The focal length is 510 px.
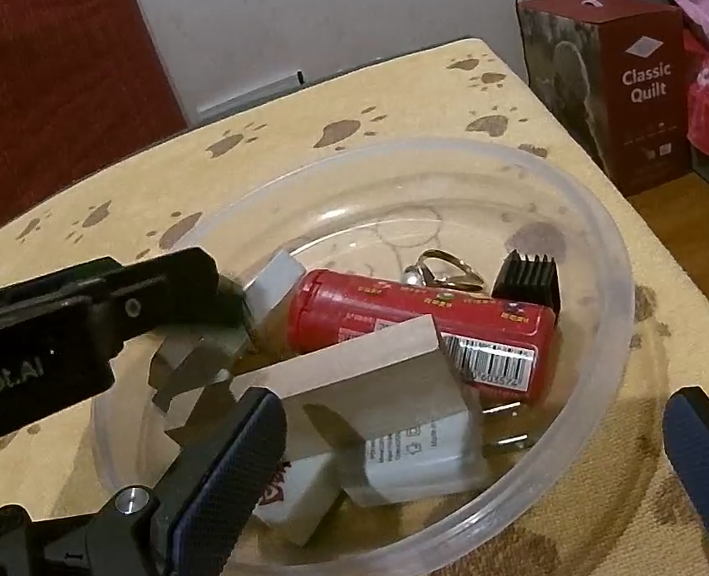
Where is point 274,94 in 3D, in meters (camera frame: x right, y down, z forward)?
(-0.299, -0.655, 1.684)

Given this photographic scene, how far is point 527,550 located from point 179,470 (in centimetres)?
10.0

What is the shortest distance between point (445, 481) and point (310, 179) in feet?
0.635

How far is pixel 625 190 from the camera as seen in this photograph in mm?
1266

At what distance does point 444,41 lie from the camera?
1.555 meters

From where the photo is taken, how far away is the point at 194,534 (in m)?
0.077

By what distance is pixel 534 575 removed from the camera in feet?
0.405

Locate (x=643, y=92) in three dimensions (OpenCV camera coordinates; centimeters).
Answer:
(72.8, -50.7, 110.2)

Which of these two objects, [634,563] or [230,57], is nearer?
[634,563]

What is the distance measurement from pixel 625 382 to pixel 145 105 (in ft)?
5.136

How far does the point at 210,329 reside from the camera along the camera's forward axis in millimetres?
173

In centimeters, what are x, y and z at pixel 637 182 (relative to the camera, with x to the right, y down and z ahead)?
(78.1, -29.3, 125.4)

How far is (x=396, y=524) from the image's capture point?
0.152 m

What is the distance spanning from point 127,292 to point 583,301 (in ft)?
0.531

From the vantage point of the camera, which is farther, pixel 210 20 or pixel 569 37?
pixel 210 20

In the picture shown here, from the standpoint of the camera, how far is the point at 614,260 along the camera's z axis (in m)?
0.154

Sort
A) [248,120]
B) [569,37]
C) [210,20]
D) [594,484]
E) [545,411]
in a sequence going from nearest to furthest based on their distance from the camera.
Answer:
[594,484] → [545,411] → [248,120] → [569,37] → [210,20]

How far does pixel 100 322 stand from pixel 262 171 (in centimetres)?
29.9

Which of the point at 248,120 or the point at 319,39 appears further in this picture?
the point at 319,39

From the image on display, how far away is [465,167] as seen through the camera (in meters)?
0.265

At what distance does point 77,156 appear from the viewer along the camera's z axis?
40.42 inches

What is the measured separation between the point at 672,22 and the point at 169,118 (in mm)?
1523

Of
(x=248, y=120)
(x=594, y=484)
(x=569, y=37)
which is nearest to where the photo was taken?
(x=594, y=484)
